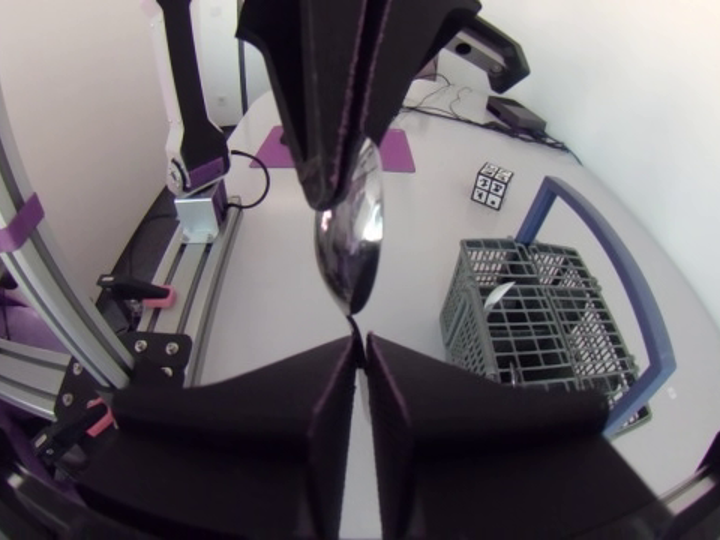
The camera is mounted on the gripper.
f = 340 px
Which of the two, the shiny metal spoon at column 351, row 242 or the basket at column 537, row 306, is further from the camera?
The basket

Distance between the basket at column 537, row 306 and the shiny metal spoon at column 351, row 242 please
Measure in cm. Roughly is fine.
27 cm

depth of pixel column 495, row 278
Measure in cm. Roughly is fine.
31 cm

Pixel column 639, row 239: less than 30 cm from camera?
No

